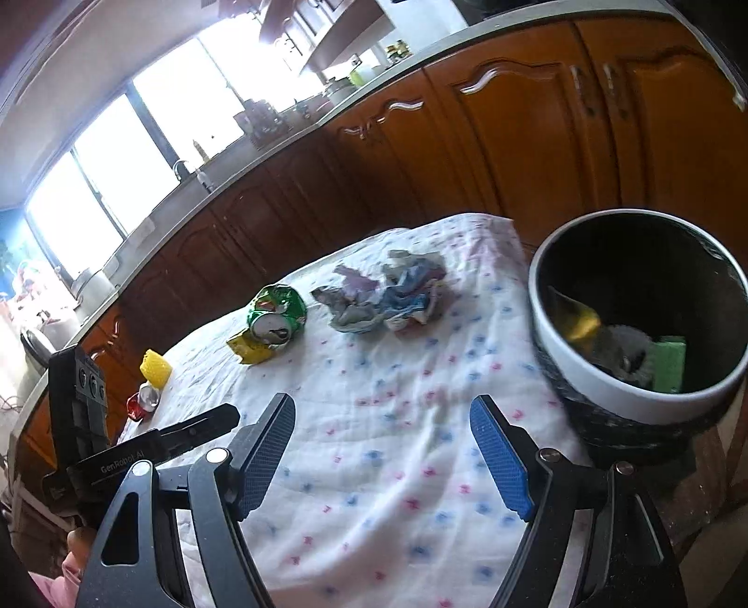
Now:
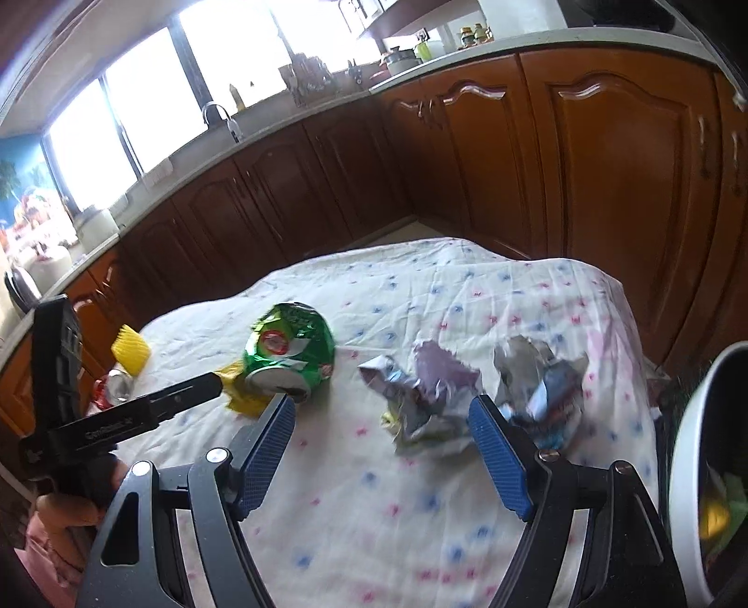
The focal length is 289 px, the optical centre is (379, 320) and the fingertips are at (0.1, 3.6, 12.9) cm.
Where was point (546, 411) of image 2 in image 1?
[413, 286]
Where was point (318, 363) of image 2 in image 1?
[295, 316]
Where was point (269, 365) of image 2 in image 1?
[263, 314]
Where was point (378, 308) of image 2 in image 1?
[332, 279]
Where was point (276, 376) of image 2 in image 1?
[268, 320]
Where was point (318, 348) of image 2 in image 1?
[295, 308]
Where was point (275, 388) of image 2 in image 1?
[269, 333]
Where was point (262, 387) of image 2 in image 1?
[261, 335]
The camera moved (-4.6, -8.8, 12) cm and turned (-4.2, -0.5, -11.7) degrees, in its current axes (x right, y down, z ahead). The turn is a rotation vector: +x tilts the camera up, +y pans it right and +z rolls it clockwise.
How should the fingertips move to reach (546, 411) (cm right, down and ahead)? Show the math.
In image 1: (413, 286)
Lens distortion: too large to triangulate
Depth ≈ 11.8 cm
Right of the camera ≈ 8.1 cm
Down from the camera ≈ 4.4 cm
Offset = (right, down, depth) - fingertips = (8.1, 4.4, 11.8) - (0.1, 3.6, 12.9) = (8.0, 0.8, -1.1) cm
If I closed now, would that point be between the fingertips? no
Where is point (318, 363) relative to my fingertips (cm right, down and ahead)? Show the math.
In image 1: (295, 316)
Lens distortion: small
With the camera's turn undone = (295, 316) rotated by (4.2, 0.5, 11.7) degrees = (302, 278)
Shift in y = 278 - 363 = -85 px
Pixels from centre = 278 - 320 = -42 px
Depth = (focal length · move down - pixels from centre · move ahead) / shift = (289 · (-8.8) - (-42) · 12) / (-85) = (-2543.2 - (-504)) / (-85) = -2039.2 / (-85) = 24.0 cm
Right of the camera ≈ -5.3 cm
Down from the camera ≈ 3.6 cm
Offset = (right, down, depth) - fingertips = (-5.3, 3.6, 24.0) - (0.1, 3.6, 12.9) = (-5.4, 0.0, 11.1) cm
If I closed now, would that point be between the fingertips? no
